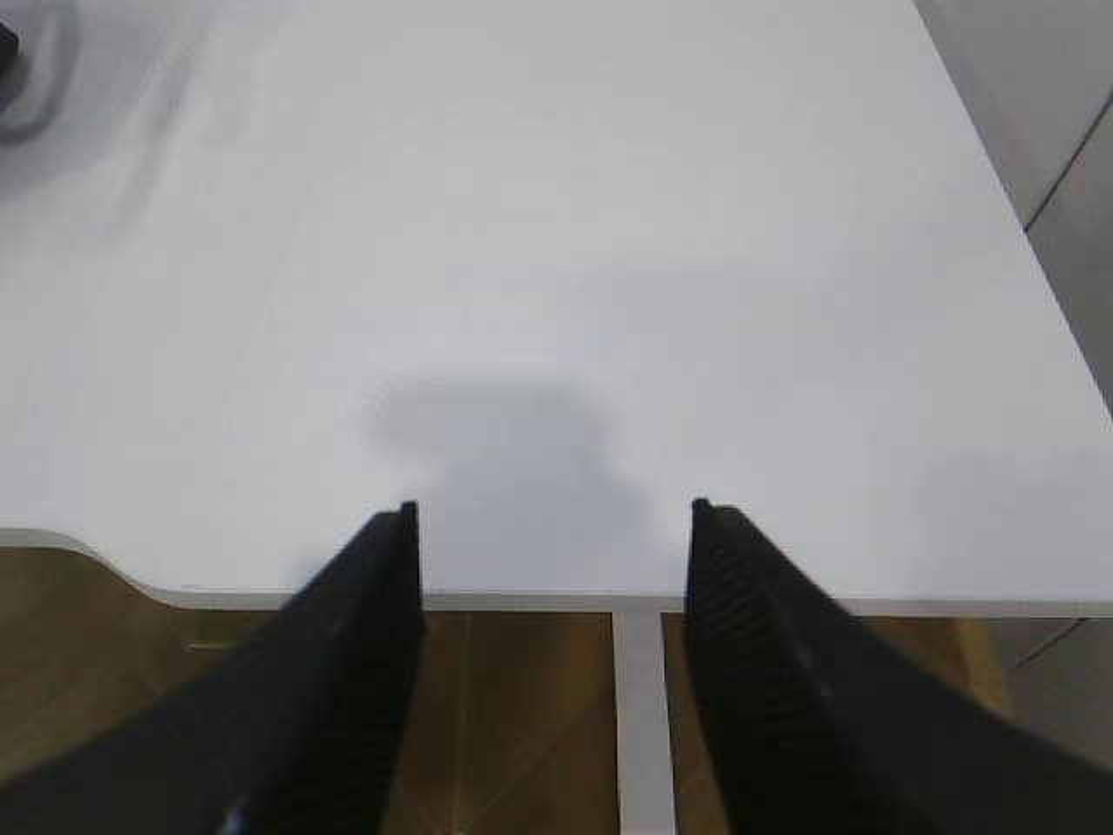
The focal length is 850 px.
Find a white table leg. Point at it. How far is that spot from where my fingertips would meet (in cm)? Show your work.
Where the fingertips would meet: at (552, 564), depth ≈ 12.1 cm
White table leg: at (635, 665), depth ≈ 105.8 cm
Ahead = object depth − fingertip depth = 105.8 − 12.1 = 93.7 cm
Right of the fingertips ≈ 9.4 cm
Down from the fingertips ≈ 32.1 cm
Distance = √(ahead² + right² + down²) = √(93.7² + 9.4² + 32.1²) = 99.5 cm
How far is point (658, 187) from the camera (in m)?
0.464
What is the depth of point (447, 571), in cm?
32.9
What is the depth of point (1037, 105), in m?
0.678
